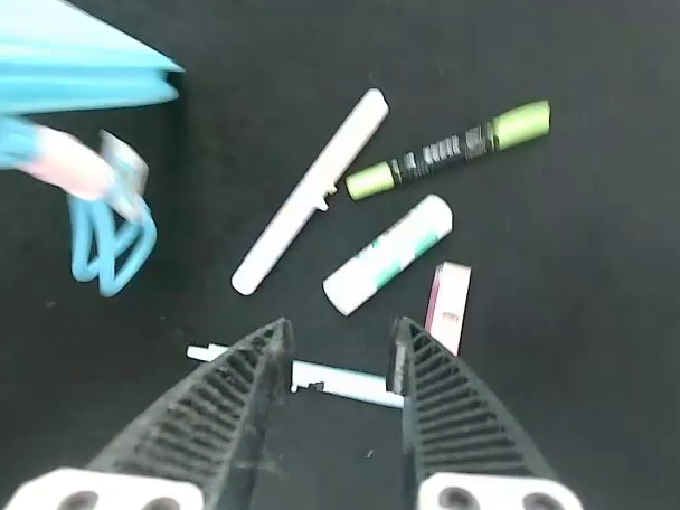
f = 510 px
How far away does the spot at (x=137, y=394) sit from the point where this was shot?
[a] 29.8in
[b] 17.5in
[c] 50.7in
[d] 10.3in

[d]

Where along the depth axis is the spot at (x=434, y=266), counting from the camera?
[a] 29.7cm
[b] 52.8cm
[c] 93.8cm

[a]

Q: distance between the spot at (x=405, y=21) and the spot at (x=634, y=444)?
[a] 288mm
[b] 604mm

[a]

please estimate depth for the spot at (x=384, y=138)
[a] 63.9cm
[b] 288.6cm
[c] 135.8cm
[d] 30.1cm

[d]

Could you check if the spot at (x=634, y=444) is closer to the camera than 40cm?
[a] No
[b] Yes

[b]

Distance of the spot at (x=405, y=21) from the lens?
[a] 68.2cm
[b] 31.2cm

[b]

